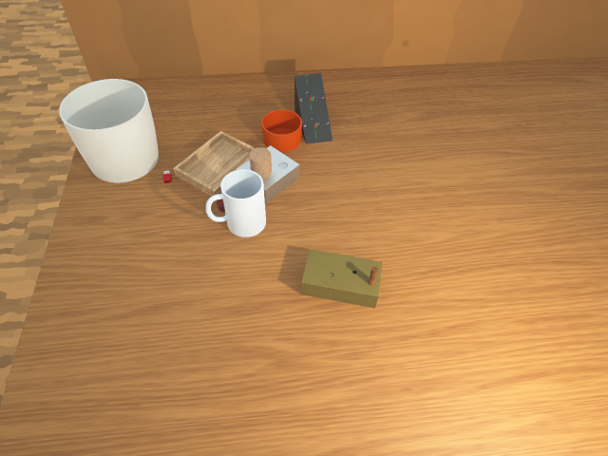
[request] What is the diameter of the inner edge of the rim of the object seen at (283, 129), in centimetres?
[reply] 8.9 centimeters
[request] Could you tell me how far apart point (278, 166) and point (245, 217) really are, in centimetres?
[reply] 17.9 centimeters
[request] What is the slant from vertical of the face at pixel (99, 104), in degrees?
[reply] 3°
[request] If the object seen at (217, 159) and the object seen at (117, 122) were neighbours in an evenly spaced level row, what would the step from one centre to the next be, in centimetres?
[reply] 22.2 centimeters
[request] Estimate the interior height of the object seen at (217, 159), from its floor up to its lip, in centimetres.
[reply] 1.6 centimeters
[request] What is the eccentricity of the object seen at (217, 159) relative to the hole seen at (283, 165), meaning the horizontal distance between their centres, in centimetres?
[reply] 15.3 centimeters
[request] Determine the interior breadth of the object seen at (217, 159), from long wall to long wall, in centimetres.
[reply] 10.6 centimeters
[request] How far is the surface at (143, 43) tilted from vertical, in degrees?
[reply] 0°
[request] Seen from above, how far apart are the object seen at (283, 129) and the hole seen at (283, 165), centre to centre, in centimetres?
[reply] 13.5 centimeters
